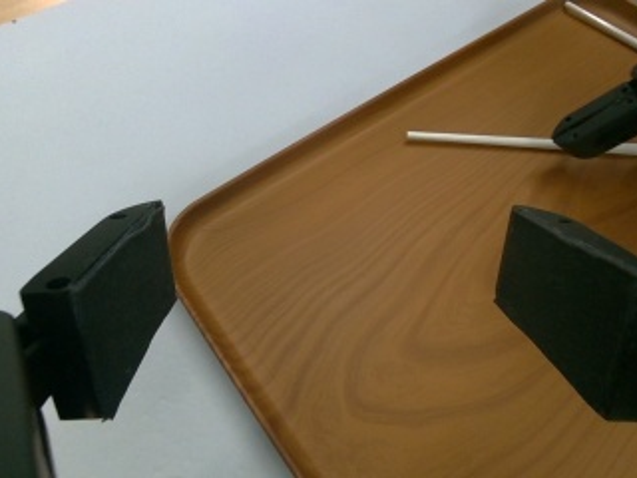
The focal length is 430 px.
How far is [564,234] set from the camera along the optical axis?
8.5cm

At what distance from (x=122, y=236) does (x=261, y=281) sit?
0.134 meters

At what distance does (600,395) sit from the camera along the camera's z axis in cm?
7.6

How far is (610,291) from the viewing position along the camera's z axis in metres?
0.074

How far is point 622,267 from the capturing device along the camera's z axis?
0.235 ft

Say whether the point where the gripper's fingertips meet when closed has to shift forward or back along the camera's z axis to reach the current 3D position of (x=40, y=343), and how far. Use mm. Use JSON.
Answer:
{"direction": "back", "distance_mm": 37}

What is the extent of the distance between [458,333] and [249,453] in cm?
10.9

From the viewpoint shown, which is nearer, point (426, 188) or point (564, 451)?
point (564, 451)

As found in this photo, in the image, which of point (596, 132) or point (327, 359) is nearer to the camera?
point (327, 359)

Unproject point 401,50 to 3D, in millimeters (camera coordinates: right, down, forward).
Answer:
(58, -133, 305)

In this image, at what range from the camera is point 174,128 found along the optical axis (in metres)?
0.266

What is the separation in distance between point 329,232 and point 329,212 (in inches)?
0.49

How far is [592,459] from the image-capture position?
0.605ft

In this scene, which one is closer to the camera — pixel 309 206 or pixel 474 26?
pixel 309 206

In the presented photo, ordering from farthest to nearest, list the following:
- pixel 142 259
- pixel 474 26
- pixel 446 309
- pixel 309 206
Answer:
1. pixel 474 26
2. pixel 309 206
3. pixel 446 309
4. pixel 142 259

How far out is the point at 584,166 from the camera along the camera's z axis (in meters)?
0.257

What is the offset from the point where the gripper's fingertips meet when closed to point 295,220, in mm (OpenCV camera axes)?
(-14, -6, 127)

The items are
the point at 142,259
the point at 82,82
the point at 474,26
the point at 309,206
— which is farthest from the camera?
the point at 474,26

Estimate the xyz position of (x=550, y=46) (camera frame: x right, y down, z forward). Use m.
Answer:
(0.164, -0.136, 0.308)

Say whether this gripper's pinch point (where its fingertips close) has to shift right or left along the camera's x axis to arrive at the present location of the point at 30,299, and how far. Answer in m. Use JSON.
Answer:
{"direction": "left", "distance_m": 0.049}

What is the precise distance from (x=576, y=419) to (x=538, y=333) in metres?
0.134

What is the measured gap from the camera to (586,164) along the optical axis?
10.16 inches

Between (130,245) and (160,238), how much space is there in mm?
13

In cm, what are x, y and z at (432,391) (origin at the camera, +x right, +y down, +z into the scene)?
(5.1, 6.8, 19.5)

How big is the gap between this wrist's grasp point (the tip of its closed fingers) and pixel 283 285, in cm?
11.4

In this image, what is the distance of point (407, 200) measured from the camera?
0.797ft

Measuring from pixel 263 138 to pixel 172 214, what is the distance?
0.238 ft
